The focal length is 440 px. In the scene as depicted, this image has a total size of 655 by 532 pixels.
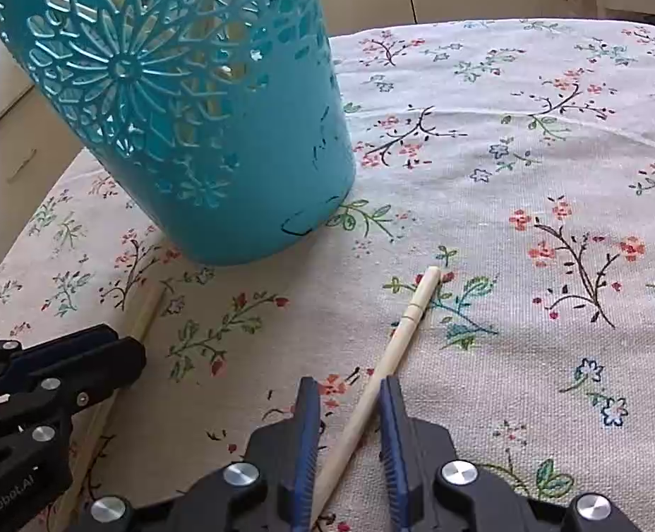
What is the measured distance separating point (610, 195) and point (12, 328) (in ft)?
1.064

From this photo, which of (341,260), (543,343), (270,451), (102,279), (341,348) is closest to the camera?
(270,451)

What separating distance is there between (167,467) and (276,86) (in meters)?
0.136

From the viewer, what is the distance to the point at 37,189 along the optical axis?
1151mm

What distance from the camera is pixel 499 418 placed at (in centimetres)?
11.2

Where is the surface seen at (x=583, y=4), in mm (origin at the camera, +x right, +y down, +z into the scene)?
(510, -546, 654)

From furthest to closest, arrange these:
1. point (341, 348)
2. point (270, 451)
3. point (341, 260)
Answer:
point (341, 260) → point (341, 348) → point (270, 451)

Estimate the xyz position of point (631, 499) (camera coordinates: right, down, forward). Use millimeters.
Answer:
(81, 62, 82)

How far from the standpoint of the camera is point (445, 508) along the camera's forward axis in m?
0.070

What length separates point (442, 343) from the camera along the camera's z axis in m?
0.134

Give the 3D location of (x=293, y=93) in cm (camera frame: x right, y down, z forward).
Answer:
(-1.2, -6.1, 14.4)

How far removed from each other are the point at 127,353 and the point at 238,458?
0.203 ft

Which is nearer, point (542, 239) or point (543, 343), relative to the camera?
point (543, 343)

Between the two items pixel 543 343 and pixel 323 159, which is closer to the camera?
pixel 543 343

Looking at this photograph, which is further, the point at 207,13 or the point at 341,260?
the point at 341,260

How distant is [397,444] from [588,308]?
82 millimetres

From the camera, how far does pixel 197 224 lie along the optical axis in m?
0.169

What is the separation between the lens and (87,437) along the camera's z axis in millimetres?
150

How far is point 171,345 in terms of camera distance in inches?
6.64

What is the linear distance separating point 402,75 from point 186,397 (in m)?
0.221

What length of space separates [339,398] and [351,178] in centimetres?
10.5

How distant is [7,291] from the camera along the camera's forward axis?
0.241m

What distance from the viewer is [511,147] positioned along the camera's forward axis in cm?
18.3
